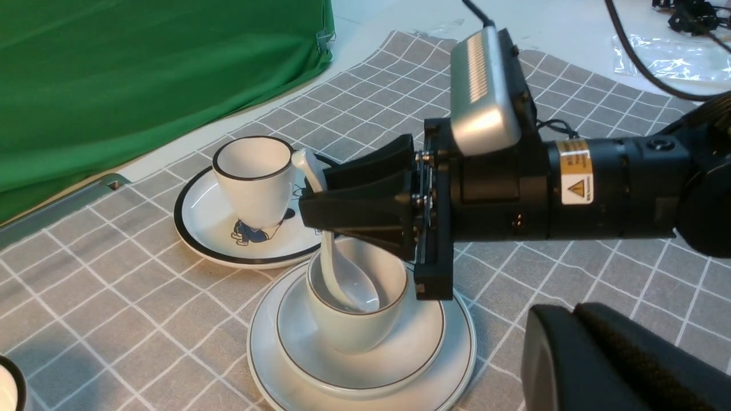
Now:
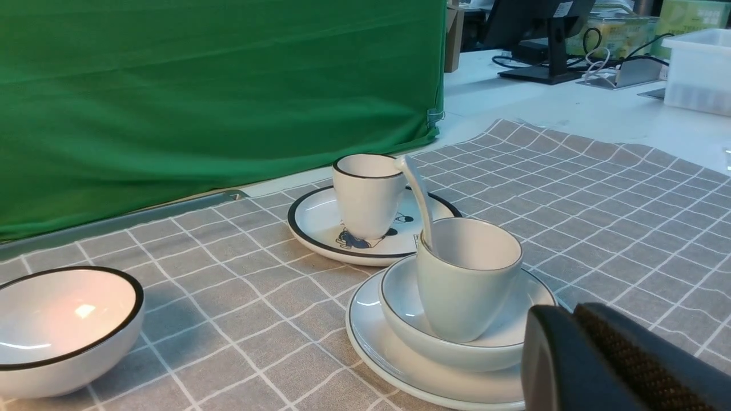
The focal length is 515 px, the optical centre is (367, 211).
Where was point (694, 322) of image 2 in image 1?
[571, 283]
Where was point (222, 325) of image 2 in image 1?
[122, 372]
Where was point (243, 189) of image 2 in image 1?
[122, 172]
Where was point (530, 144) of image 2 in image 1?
[426, 61]
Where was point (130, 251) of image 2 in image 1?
[6, 287]
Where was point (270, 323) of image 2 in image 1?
[172, 360]
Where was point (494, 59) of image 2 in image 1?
out of view
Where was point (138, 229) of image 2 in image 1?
[10, 253]
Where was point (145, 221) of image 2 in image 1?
[17, 239]
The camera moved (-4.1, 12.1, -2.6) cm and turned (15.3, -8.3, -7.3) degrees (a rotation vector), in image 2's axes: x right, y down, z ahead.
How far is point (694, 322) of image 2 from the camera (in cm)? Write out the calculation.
Match in image 1: (571, 283)
Lens distortion: small
With the camera's turn undone = (571, 283) rotated by (-15.3, 8.3, 7.3) degrees = (664, 480)
Disparity in y = 480 - 322 = 158 px
Pixels from centre = 480 - 211 = 269 px
Depth = (focal length * move down - pixels from centre * move ahead) / disparity = (515 * 12.1 - 269 * (-2.6)) / 158 = (6231.5 - (-699.4)) / 158 = 6930.9 / 158 = 43.9 cm
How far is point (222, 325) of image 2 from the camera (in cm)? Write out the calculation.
Match in image 1: (122, 372)
Lens distortion: small
With the camera's turn undone = (122, 372) rotated by (-15.3, 8.3, 7.3) degrees = (158, 493)
Disparity in y = 493 - 325 = 168 px
Pixels from centre = 493 - 211 = 282 px
Depth = (focal length * move down - pixels from centre * move ahead) / disparity = (515 * 12.1 - 282 * (-2.6)) / 168 = (6231.5 - (-733.2)) / 168 = 6964.7 / 168 = 41.5 cm
